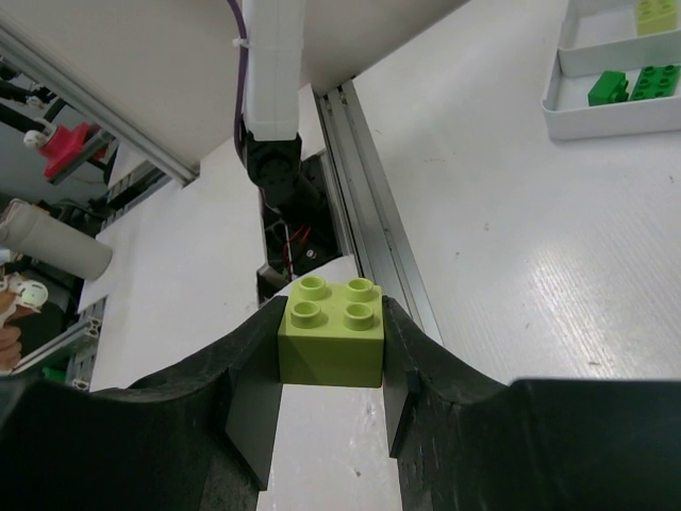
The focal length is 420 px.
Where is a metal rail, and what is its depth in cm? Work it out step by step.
Location: (367, 181)
Endpoints: (352, 227), (396, 212)
Apparent size = √((396 - 352)² + (227 - 212)²) = 46 px
Physical size ≈ 6.2 cm
Depth = focal length × physical size / apparent size = 420 × 6.2 / 46 = 56.6 cm
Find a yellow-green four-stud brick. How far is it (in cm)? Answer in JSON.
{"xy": [331, 343], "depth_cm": 11.6}
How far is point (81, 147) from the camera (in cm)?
123.9
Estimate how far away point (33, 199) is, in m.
2.411
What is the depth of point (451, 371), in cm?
8.2
